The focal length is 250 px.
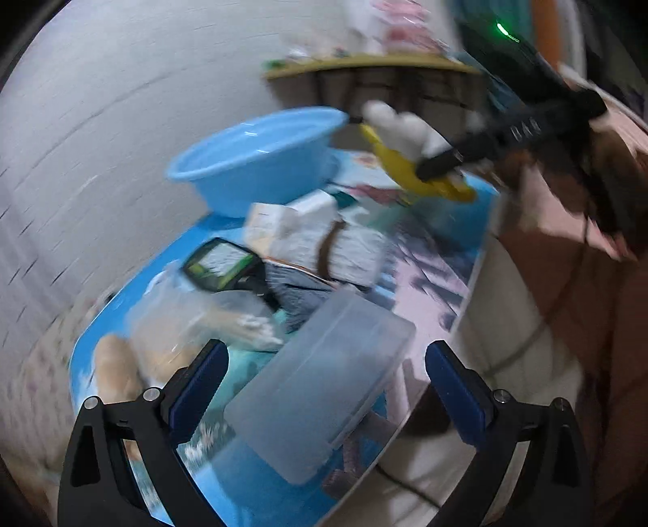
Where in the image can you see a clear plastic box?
(319,384)

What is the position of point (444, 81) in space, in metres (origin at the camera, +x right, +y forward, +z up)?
(0.679, 0.986, 1.080)

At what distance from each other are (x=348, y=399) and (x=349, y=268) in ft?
0.32

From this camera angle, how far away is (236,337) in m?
0.17

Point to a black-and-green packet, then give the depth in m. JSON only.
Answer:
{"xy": [222, 264], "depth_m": 0.220}

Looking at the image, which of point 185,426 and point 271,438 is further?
point 271,438

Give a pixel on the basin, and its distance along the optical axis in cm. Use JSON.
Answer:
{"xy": [251, 161], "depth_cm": 21.1}

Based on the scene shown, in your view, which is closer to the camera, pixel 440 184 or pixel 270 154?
pixel 440 184

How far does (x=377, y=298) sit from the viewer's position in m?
0.19

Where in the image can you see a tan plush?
[113, 372]

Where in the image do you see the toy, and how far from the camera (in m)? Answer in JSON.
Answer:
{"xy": [405, 137], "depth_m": 0.147}

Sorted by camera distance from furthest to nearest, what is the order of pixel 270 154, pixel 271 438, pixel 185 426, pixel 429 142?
pixel 270 154, pixel 429 142, pixel 271 438, pixel 185 426

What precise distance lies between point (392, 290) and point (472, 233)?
115mm

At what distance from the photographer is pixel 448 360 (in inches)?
3.38

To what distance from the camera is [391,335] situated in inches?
5.62

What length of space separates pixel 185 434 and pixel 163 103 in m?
0.80

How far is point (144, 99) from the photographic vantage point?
42.6cm

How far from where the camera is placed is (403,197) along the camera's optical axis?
285 mm

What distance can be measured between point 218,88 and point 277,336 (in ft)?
2.66

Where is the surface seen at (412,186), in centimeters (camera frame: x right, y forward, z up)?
(7.5, 19.7, 7.3)

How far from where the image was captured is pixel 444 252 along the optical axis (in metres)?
0.21

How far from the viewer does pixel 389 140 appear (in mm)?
159
